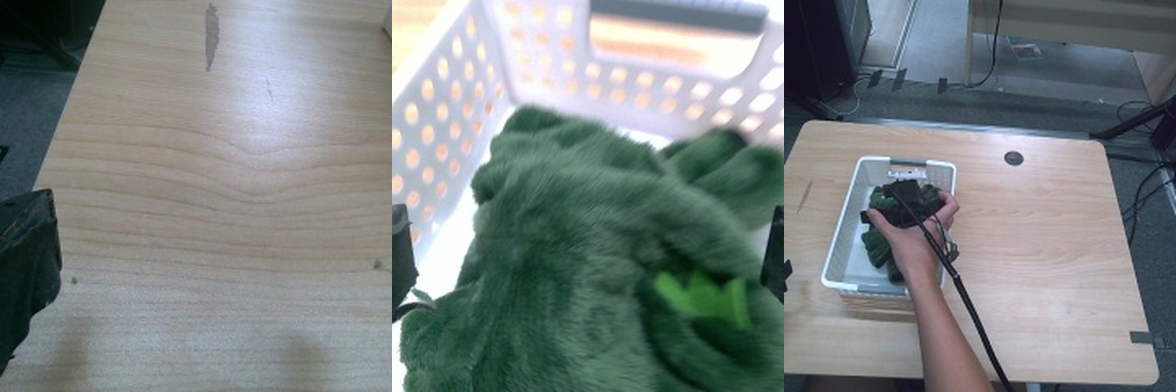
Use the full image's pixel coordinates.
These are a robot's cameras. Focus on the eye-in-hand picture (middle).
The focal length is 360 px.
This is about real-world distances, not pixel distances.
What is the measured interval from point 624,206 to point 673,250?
2.6 cm

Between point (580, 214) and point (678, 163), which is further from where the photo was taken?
point (678, 163)

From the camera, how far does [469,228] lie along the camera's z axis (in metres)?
0.200

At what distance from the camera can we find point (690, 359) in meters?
0.127

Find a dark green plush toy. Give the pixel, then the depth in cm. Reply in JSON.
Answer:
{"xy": [597, 270], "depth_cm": 13.2}

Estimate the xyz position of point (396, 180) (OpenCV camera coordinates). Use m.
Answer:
(-0.089, -0.007, 0.158)

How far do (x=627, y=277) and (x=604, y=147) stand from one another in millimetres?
58

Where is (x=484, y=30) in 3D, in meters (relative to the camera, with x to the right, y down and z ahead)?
(-0.057, -0.091, 0.189)

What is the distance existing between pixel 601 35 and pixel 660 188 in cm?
10.2

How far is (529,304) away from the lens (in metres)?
0.128

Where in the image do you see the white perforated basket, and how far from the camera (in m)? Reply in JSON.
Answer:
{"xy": [415, 147], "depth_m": 0.165}

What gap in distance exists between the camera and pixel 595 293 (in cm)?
13.0

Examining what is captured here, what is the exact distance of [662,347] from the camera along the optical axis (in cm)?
13.0

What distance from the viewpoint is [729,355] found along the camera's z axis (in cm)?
12.8

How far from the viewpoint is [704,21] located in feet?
0.530

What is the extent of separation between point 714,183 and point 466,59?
0.467ft

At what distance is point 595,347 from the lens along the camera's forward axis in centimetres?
12.4

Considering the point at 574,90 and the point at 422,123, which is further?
the point at 574,90

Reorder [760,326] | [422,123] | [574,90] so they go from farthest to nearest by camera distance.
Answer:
[574,90] → [422,123] → [760,326]
